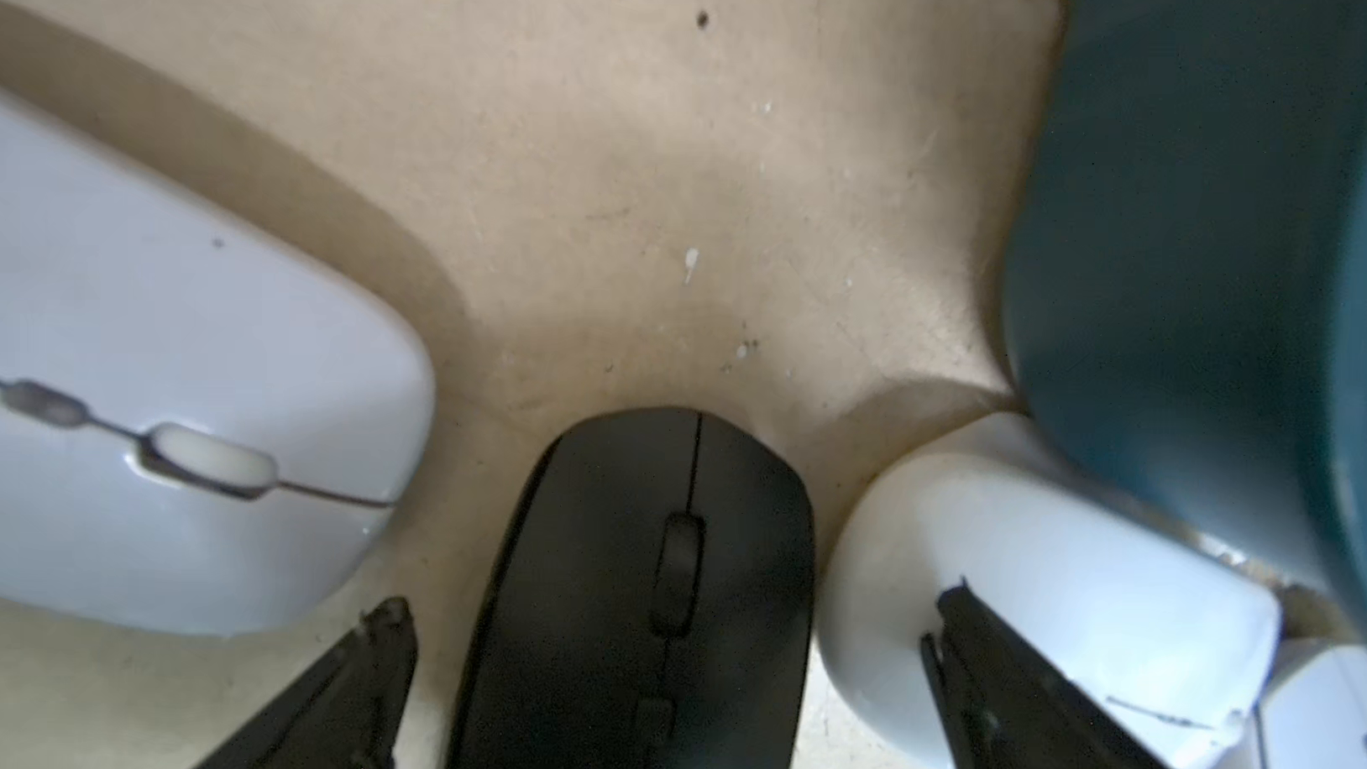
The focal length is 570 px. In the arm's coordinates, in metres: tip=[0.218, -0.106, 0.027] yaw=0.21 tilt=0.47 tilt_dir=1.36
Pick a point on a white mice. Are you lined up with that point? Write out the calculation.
White mice: pixel (163, 405)
Going straight down, the gripper lands at: (667, 572)
Error right in the image ≈ -0.072 m
Error up in the image ≈ 0.040 m
Image right, in the arm's axes = (cos(yaw), sin(yaw)) = (cos(0.21), sin(0.21)) = (0.978, 0.208)
Image up, in the arm's axes = (-sin(yaw), cos(yaw)) = (-0.208, 0.978)
Move = error right × image right + error up × image up = -0.072 × (0.978, 0.208) + 0.040 × (-0.208, 0.978) = (-0.079, 0.024) m
New position = tip + move = (0.218, -0.106) + (-0.079, 0.024) = (0.139, -0.082) m
Length of the move = √((-0.079)² + 0.024²) = 0.083 m
Lined up (within 0.02 m)? 0.083 ≥ 0.02, so no
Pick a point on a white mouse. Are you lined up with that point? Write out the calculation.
White mouse: pixel (1137, 615)
Going straight down, the gripper lands at: (667, 572)
Error right in the image ≈ 0.081 m
Error up in the image ≈ -0.001 m
Image right, in the arm's axes = (cos(yaw), sin(yaw)) = (cos(0.21), sin(0.21)) = (0.978, 0.208)
Image up, in the arm's axes = (-sin(yaw), cos(yaw)) = (-0.208, 0.978)
Move = error right × image right + error up × image up = 0.081 × (0.978, 0.208) + (-0.001) × (-0.208, 0.978) = (0.079, 0.016) m
New position = tip + move = (0.218, -0.106) + (0.079, 0.016) = (0.297, -0.090) m
Length of the move = √(0.079² + 0.016²) = 0.081 m
Lined up (within 0.02 m)? 0.081 ≥ 0.02, so no
